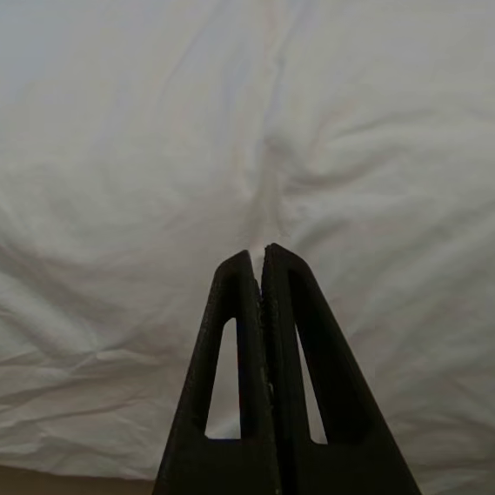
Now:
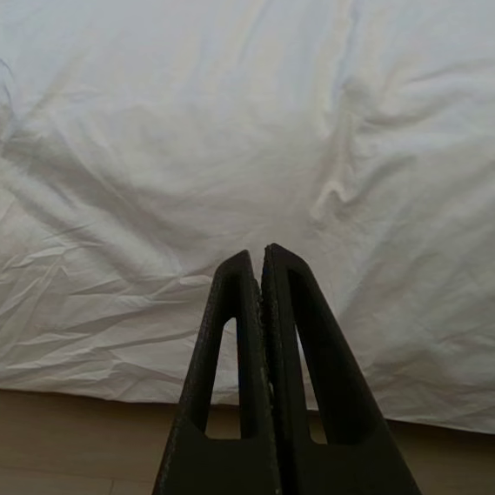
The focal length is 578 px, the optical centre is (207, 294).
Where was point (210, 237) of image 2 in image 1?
[125, 311]
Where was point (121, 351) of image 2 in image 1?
[46, 425]
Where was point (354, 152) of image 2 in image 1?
[281, 216]
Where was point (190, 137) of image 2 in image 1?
[99, 200]
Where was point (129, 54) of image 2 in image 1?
[35, 105]
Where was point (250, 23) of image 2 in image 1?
[168, 67]
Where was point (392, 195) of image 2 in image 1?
[325, 263]
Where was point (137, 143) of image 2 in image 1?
[43, 207]
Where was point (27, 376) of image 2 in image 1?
out of view
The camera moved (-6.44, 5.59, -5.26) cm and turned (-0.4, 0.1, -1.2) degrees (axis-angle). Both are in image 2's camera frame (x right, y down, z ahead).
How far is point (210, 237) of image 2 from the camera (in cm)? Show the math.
Same point in image 1: (125, 311)
Lens distortion: small
With the camera's turn undone = (125, 311) rotated by (0.4, -0.1, 1.2) degrees = (124, 305)
Parallax in x = 124 - 210 = -86 px
Pixels from centre = 124 - 207 = -83 px
Depth = (focal length * move right - pixels from centre * move ahead) / parallax = (578 * (-6.44) - (-83) * (-5.26)) / (-86) = (-3722.32 - 436.58) / (-86) = -4158.9 / (-86) = 48.4 cm
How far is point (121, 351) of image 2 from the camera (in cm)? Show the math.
Same point in image 1: (46, 425)
Lens distortion: small
With the camera's turn undone = (46, 425) rotated by (0.4, -0.1, 1.2) degrees = (42, 417)
Parallax in x = 42 - 121 = -79 px
Pixels from centre = 42 - 207 = -165 px
Depth = (focal length * move right - pixels from centre * move ahead) / parallax = (578 * (-6.44) - (-165) * (-5.26)) / (-79) = (-3722.32 - 867.9) / (-79) = -4590.22 / (-79) = 58.1 cm
